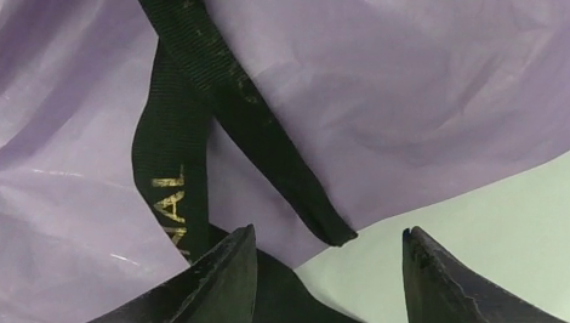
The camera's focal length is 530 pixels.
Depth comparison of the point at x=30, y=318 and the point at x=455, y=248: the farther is the point at x=455, y=248.
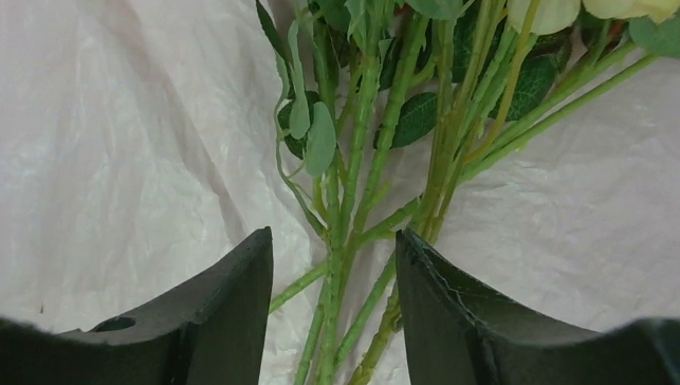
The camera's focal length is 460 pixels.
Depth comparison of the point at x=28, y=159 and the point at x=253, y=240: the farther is the point at x=28, y=159.
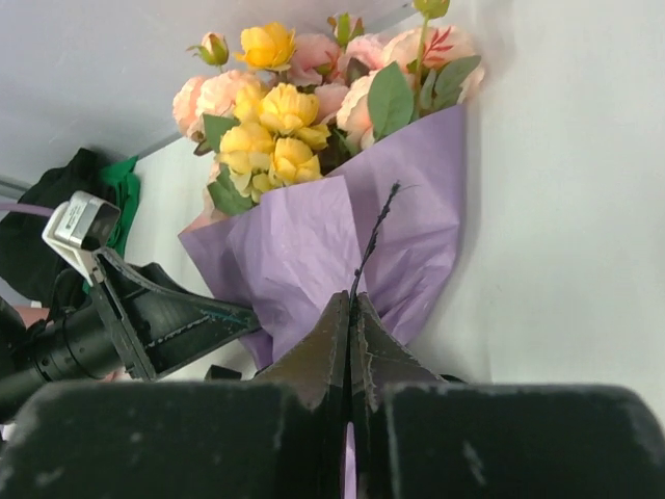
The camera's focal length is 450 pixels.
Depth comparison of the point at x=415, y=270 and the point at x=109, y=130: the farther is the point at x=109, y=130.
